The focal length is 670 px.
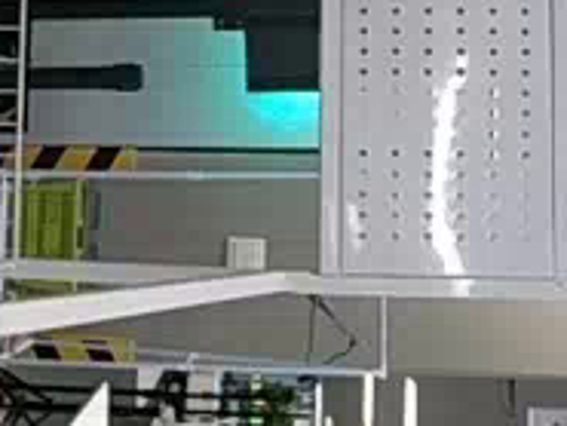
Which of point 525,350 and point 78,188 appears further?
point 525,350

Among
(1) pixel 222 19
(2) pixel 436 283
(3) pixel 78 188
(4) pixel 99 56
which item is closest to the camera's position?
(2) pixel 436 283

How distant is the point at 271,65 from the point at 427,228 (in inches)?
42.47

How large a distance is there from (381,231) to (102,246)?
179.0 cm

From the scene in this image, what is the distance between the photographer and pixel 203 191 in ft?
7.135

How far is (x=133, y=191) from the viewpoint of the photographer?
217.2cm

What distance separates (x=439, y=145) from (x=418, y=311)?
1.744m

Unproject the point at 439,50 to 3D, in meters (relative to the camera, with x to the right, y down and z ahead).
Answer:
(0.119, -0.126, 0.525)

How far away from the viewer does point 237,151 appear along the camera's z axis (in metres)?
2.203

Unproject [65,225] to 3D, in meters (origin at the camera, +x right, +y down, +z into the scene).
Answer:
(-0.621, 0.036, 1.845)

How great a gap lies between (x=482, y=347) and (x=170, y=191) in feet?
3.603

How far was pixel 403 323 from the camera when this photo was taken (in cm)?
219.6

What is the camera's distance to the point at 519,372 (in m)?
2.214

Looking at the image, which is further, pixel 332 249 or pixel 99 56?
pixel 99 56

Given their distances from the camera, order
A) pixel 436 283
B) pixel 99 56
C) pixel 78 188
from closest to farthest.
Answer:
pixel 436 283
pixel 78 188
pixel 99 56

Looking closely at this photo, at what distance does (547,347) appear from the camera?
2215 millimetres

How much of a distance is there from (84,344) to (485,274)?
1810 mm

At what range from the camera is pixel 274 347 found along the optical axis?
2.175 m

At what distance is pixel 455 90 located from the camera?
1.719 ft

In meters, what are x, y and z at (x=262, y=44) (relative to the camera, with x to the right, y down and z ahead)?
(-0.051, -0.382, 1.487)

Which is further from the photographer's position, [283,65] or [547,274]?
[283,65]

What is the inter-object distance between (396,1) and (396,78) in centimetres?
6.1

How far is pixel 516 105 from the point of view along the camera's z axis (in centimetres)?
52.4
